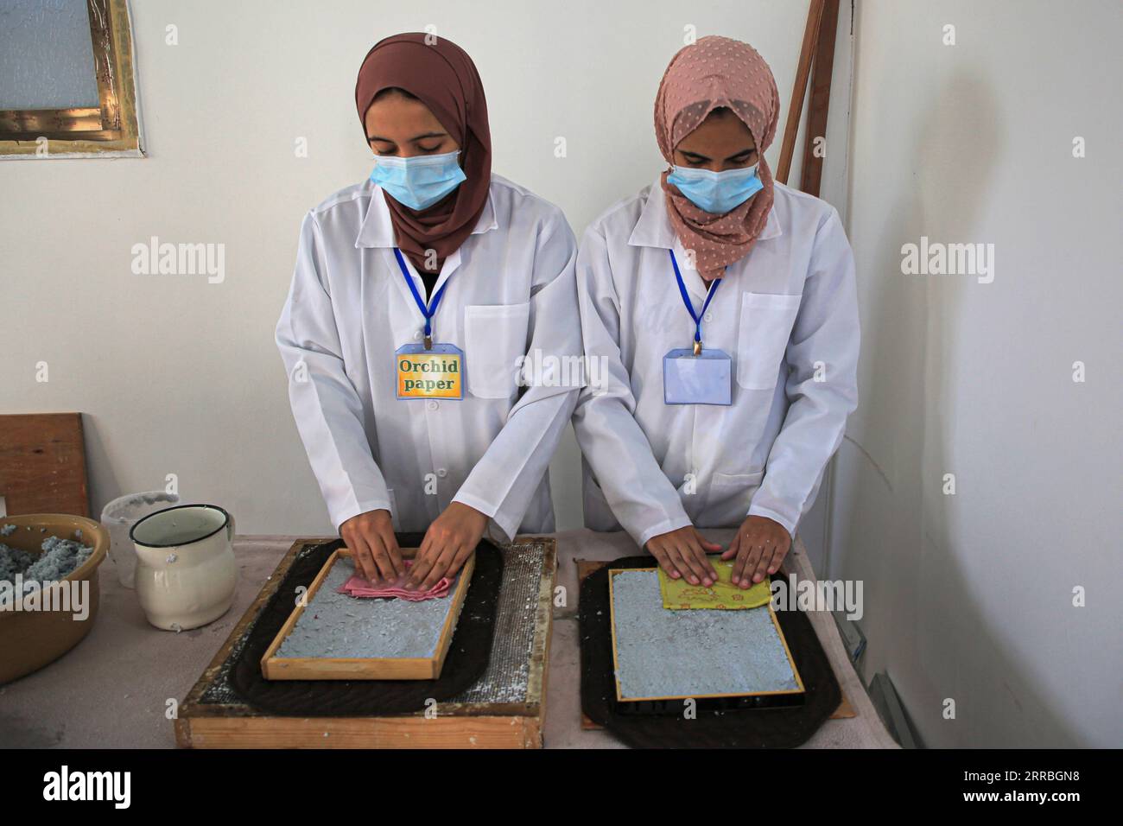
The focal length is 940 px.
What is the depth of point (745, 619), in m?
1.149
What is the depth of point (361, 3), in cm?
190.4
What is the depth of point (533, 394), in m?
1.443
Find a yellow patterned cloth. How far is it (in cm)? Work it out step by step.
Location: (713, 593)
Opposite edges: (659, 590), (770, 591)
Size in the image = √((770 - 659)² + (591 - 590)²) = 111 px
Actual size ≈ 14.2 cm
Depth = focal length · actual size / size in the image = 940 · 14.2 / 111 = 120.3 cm
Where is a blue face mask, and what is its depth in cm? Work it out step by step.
Location: (717, 187)
Opposite edges: (667, 182), (763, 187)
Size in the image = √((763 - 667)² + (187 - 182)²) = 96 px
Actual size ≈ 13.8 cm
Depth = focal length · actual size / size in the image = 940 · 13.8 / 96 = 135.1 cm
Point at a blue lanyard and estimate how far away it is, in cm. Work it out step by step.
Location: (691, 305)
Opposite edges: (673, 250), (701, 351)
Size in the image = √((701 - 673)² + (351 - 250)²) = 105 px
Actual size ≈ 16.1 cm
Depth = focal length · actual size / size in the image = 940 · 16.1 / 105 = 144.1 cm
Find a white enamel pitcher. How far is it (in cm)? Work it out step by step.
Location: (186, 565)
Opposite edges: (180, 630), (189, 505)
Size in the image = √((189 - 180)² + (630 - 505)²) = 125 px
Actual size ≈ 15.6 cm
Depth = focal length · actual size / size in the image = 940 · 15.6 / 125 = 117.3 cm
